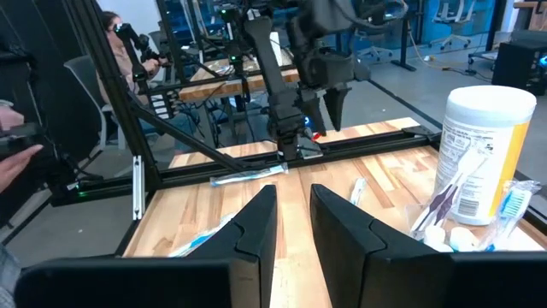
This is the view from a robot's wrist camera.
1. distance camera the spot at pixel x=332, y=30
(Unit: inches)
~15.2 in.
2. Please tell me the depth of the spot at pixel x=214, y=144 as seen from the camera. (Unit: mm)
~1857 mm.
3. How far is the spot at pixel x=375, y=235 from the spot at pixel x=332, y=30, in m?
~0.376 m.
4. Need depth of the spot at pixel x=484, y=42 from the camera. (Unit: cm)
~447.1 cm.
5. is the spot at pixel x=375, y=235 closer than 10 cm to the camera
Yes.
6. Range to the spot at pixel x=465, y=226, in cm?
~46.5 cm.
